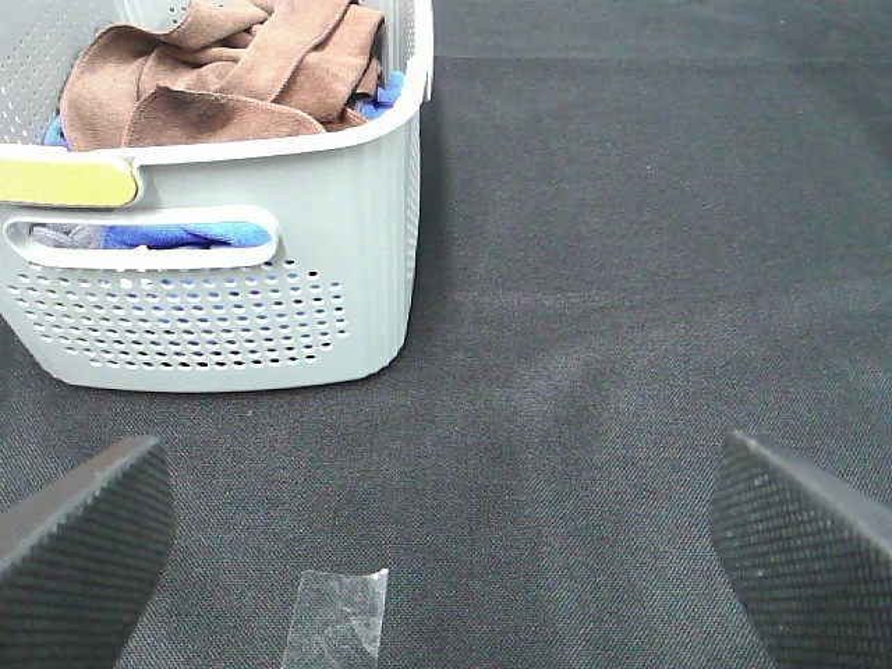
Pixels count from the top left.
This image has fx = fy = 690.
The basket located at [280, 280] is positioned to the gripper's left.
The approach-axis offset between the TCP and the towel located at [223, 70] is 42.0 cm.
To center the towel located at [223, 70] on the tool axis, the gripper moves 15.0 cm left and 5.3 cm up.
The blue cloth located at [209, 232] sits 25.3 cm from the gripper's fingertips.
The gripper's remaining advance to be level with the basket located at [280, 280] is 22.8 cm.
